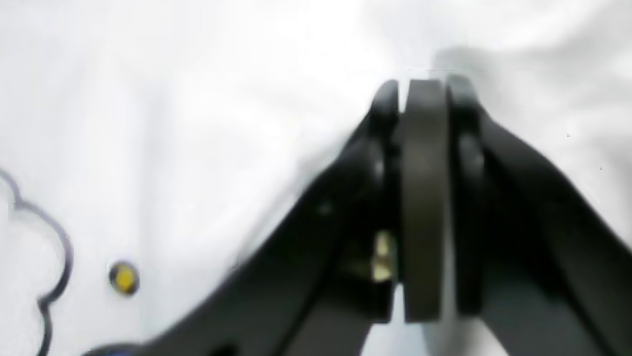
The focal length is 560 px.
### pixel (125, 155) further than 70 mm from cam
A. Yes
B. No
A

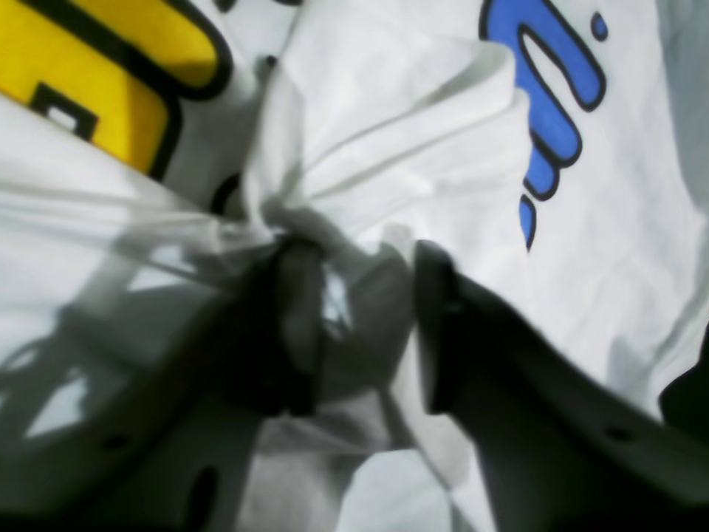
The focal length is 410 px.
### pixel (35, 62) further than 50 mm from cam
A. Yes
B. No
A

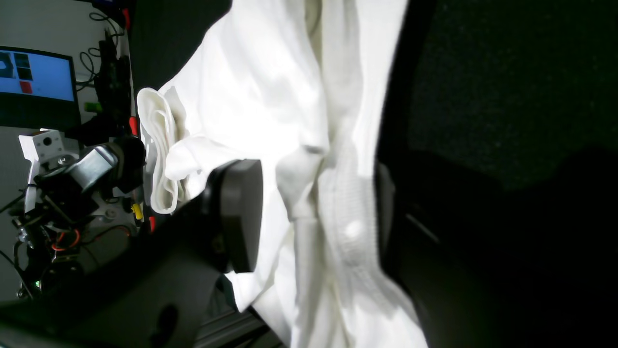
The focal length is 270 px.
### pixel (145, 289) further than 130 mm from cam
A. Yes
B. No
B

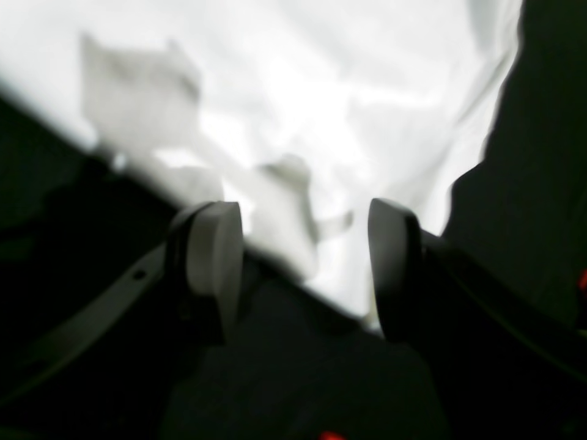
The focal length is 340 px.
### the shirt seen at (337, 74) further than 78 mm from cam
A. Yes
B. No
A

